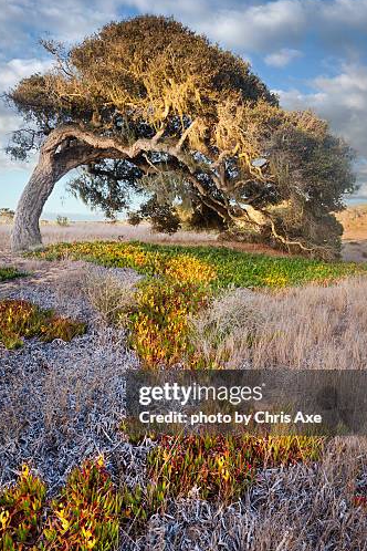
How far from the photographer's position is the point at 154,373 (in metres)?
5.27

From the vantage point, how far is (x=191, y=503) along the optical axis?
3100mm

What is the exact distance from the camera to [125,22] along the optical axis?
1656 cm

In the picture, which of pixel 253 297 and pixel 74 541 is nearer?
pixel 74 541

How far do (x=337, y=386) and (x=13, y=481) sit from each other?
3778 millimetres

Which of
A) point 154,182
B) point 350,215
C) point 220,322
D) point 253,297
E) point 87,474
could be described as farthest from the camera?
point 350,215

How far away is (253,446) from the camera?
3887 millimetres

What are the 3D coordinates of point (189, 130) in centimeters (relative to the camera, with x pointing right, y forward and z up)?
(22, 1562, 525)

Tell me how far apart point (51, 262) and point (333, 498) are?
11281mm

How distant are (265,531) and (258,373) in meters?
2.95

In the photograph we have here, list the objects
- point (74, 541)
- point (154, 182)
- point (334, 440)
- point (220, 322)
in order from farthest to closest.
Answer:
point (154, 182)
point (220, 322)
point (334, 440)
point (74, 541)

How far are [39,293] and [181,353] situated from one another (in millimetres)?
4572

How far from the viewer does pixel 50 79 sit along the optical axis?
1659cm

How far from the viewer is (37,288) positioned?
32.2 ft

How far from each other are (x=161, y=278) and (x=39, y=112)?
11887 millimetres

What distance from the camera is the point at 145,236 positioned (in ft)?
92.1

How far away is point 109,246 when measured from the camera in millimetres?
15746

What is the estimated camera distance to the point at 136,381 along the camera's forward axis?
5124 mm

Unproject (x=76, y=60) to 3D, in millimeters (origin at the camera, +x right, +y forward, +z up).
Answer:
(-4110, 16645, 8264)

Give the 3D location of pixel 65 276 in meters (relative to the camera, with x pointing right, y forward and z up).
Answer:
(-2.93, 10.56, -0.02)

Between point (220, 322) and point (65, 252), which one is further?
point (65, 252)

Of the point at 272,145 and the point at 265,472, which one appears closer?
the point at 265,472

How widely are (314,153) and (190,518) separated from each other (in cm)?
1491
